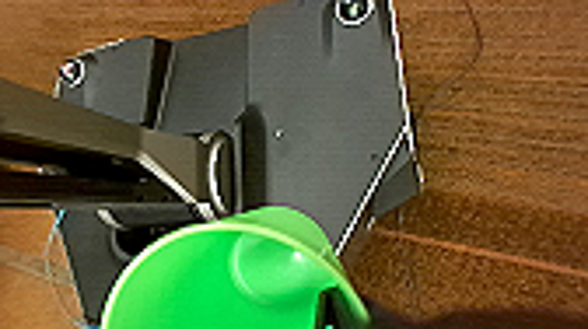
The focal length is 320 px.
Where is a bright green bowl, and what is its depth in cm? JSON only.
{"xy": [232, 274], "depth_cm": 17.9}
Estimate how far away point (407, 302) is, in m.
0.692
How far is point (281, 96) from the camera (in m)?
0.467
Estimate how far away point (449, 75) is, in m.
0.678
